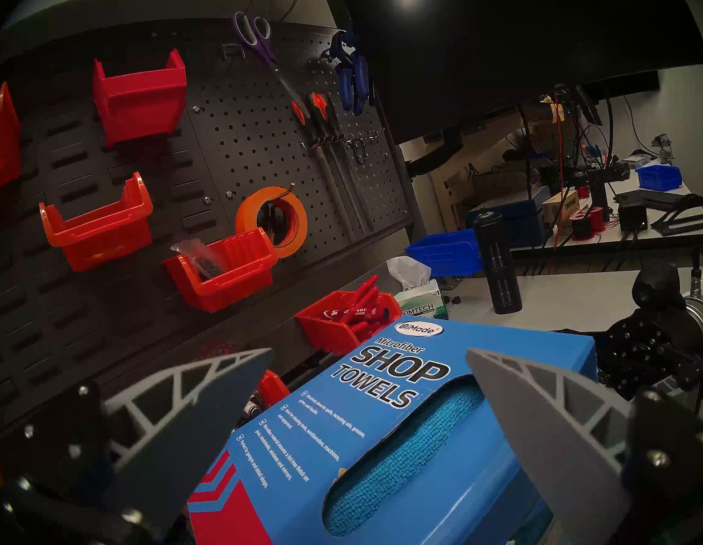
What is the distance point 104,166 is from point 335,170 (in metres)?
0.40

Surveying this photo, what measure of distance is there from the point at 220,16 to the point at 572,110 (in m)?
1.40

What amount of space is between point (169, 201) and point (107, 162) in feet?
0.34

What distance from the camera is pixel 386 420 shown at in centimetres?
17.0

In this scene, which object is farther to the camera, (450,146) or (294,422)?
(450,146)

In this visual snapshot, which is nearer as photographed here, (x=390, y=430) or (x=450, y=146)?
(x=390, y=430)

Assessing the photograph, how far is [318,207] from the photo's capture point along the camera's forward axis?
1.993ft

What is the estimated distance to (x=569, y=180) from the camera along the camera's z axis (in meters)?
1.23

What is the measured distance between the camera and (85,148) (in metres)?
0.36

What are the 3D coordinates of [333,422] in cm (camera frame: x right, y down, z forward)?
(-1.2, 9.5, 18.7)

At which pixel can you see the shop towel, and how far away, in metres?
(400, 470), 0.144 metres

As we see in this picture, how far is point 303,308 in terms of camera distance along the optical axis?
1.901ft

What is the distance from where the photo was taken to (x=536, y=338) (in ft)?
0.62

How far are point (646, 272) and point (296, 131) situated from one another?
0.59m

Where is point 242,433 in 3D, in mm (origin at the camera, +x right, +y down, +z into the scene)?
(-80, 117, 210)

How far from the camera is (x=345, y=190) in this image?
64.1 centimetres

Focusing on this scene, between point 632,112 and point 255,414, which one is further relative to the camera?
point 632,112

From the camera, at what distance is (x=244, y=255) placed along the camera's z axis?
411 millimetres
